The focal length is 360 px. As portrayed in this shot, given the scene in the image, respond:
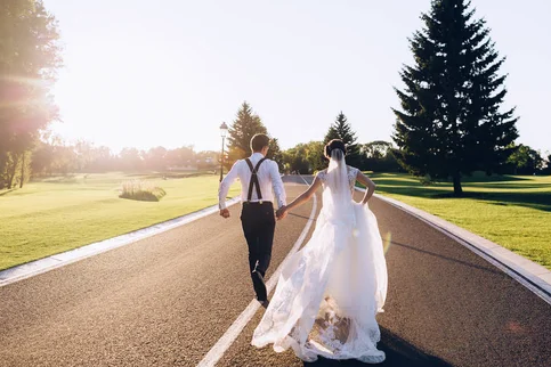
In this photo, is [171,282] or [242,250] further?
[242,250]

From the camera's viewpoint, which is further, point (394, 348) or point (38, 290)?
point (38, 290)

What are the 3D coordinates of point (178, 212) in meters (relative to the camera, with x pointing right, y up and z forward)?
(-4.36, -1.31, 15.91)

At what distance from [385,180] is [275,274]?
5138 cm

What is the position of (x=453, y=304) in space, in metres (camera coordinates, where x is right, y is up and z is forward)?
(2.53, -1.73, 5.11)

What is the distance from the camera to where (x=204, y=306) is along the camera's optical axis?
494 centimetres

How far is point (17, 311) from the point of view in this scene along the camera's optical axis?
15.9 ft

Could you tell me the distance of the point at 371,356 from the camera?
358 cm

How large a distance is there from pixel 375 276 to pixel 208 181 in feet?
168

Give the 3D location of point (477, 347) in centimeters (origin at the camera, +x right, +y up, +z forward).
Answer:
(218, -177, 389)

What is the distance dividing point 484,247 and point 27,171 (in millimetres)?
42937

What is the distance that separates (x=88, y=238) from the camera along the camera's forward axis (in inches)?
391

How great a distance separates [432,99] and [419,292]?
25.2 metres

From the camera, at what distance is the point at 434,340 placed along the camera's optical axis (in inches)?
159

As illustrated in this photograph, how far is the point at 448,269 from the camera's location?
6957 millimetres

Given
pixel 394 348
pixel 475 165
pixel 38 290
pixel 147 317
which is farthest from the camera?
pixel 475 165

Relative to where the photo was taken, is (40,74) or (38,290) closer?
(38,290)

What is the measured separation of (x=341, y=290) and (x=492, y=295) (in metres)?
3.04

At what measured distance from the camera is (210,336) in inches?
158

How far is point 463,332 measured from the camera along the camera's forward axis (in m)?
4.24

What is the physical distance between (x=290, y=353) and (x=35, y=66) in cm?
3531

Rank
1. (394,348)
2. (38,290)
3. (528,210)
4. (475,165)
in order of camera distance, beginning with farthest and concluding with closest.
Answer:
(475,165)
(528,210)
(38,290)
(394,348)

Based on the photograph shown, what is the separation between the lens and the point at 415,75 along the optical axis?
28616mm
